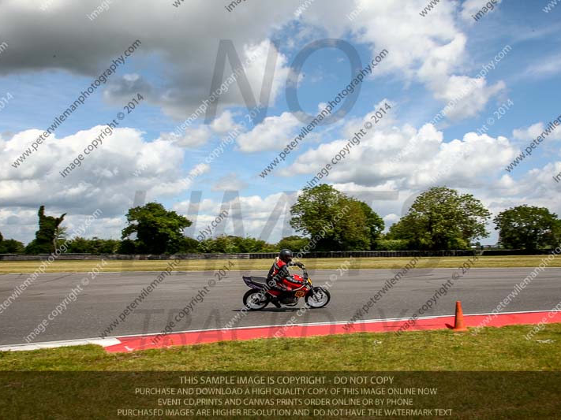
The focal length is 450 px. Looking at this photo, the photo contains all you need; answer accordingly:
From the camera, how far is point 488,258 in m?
43.8

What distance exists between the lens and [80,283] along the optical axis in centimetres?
2134

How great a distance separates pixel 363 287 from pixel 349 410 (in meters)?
12.5

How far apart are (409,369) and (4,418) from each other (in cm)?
487

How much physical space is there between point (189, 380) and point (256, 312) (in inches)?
232

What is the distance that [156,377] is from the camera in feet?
19.9

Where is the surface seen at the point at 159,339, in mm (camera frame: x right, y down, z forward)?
(-2296, 2465, 8671)

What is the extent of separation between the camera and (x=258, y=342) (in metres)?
8.08

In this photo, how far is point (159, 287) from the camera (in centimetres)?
1858

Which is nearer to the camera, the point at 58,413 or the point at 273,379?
the point at 58,413

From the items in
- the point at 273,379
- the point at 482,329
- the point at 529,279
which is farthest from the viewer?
the point at 529,279

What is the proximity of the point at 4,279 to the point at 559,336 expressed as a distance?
84.3 ft

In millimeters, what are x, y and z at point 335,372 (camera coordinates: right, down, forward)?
(750, 2207, 6150)

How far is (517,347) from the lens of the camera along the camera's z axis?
7.33 metres

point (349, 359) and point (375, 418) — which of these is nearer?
point (375, 418)

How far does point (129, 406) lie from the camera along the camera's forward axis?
505 centimetres

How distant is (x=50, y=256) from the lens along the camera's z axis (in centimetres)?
5118

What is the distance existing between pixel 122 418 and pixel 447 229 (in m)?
68.5

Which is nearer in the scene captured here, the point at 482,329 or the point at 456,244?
the point at 482,329

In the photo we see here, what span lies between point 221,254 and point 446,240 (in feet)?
115

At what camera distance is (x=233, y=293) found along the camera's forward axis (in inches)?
618

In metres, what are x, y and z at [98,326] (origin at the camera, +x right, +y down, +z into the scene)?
(-4.07, 2.61, 10.19)

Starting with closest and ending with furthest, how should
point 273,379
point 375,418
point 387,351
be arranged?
point 375,418
point 273,379
point 387,351
